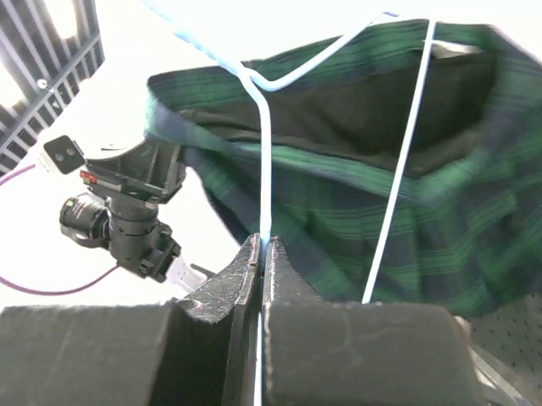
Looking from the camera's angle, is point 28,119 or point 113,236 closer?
point 113,236

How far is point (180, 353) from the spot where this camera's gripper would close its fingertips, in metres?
0.113

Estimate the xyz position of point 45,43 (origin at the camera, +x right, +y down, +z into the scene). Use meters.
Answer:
(-1.956, -1.330, 2.768)

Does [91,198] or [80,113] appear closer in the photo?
[91,198]

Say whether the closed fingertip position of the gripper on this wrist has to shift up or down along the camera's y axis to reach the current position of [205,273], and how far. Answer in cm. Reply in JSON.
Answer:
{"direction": "down", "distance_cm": 13.6}

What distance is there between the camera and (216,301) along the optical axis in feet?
0.250

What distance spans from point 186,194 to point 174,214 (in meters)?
0.063

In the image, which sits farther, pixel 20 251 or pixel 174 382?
pixel 20 251

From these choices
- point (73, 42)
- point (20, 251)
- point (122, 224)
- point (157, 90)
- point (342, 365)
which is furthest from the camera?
point (73, 42)

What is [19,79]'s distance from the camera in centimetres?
274.2

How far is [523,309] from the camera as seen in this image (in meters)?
0.424

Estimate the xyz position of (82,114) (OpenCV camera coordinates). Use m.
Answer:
(-0.510, -0.227, 0.862)

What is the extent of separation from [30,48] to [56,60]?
1.395ft

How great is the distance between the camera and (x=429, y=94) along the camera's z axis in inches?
11.97

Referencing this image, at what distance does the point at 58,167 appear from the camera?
14.52 inches

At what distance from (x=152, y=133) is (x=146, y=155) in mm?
33

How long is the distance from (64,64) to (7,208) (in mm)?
3121

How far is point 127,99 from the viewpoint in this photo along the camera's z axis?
0.895 m

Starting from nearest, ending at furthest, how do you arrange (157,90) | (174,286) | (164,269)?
1. (157,90)
2. (164,269)
3. (174,286)

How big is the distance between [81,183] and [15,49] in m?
2.949

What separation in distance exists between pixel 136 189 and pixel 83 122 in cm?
63.2

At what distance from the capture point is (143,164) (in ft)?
1.193

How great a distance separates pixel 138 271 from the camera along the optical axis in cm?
46.2

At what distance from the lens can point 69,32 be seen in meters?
2.979

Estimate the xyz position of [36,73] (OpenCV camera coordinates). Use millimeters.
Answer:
(-2120, -1130, 2894)

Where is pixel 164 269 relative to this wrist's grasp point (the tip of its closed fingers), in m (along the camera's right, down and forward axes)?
(-0.165, 0.085, 0.352)

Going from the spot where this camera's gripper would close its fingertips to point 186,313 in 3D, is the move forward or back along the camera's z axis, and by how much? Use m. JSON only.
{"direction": "back", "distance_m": 0.110}
